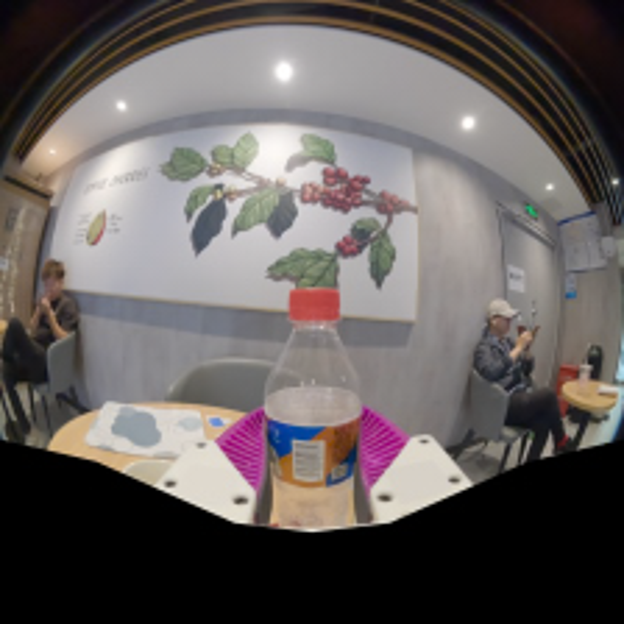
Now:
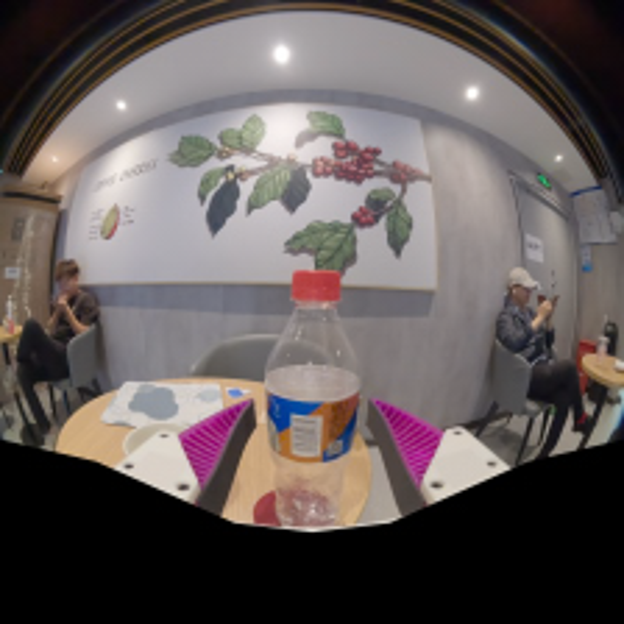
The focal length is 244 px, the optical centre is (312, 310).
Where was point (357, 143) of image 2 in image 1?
[348, 171]
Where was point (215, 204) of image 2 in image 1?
[201, 223]
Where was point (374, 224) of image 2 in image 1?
[357, 254]
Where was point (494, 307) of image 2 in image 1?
[472, 338]
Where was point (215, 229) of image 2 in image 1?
[199, 248]
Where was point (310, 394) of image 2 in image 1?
moved
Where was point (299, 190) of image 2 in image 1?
[285, 216]
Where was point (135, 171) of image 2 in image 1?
[126, 178]
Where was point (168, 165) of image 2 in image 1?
[159, 176]
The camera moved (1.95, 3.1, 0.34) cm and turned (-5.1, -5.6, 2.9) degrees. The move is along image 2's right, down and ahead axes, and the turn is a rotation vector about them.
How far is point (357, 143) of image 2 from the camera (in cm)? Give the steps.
Match in image 1: (348, 171)
Lens distortion: too large to triangulate
Estimated depth ≈ 120.2 cm
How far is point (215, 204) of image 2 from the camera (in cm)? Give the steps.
Match in image 1: (201, 223)
Lens distortion: too large to triangulate
Estimated depth ≈ 123.0 cm
